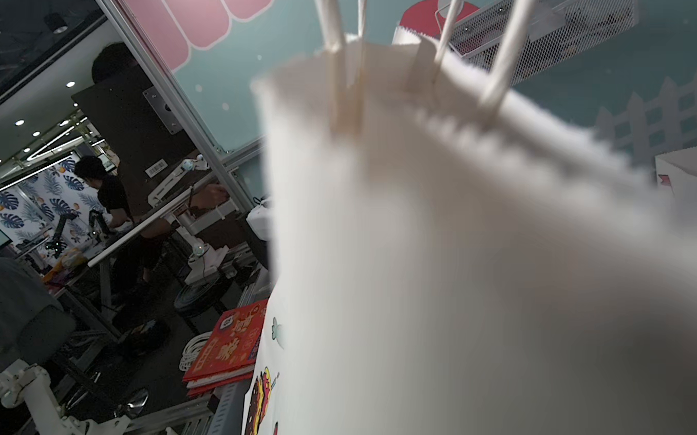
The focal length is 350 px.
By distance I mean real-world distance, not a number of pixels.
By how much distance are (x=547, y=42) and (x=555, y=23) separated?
0.025 metres

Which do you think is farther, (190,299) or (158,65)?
(190,299)

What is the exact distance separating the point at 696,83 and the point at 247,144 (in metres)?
0.920

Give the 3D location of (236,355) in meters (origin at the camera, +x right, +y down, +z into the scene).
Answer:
(-0.277, 0.314, 0.859)

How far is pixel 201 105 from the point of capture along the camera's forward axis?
0.740 m

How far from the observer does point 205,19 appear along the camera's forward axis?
2.167 feet

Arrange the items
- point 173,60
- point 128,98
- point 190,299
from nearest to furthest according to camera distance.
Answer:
point 173,60 < point 128,98 < point 190,299

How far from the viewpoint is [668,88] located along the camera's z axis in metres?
0.679

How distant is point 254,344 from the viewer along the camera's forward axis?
2.794ft

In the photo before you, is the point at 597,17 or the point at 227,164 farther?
the point at 227,164

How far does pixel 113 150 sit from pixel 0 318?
6.064ft

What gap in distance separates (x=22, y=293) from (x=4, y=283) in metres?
0.101

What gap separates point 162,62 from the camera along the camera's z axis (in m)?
0.701

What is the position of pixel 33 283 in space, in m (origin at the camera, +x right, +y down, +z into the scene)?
(-1.942, 0.379, 2.129)

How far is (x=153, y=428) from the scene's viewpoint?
84.0 centimetres

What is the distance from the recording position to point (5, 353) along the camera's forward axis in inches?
74.34

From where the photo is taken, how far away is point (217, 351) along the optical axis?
926 mm

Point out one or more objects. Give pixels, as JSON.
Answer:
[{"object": "bag", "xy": [501, 301]}]
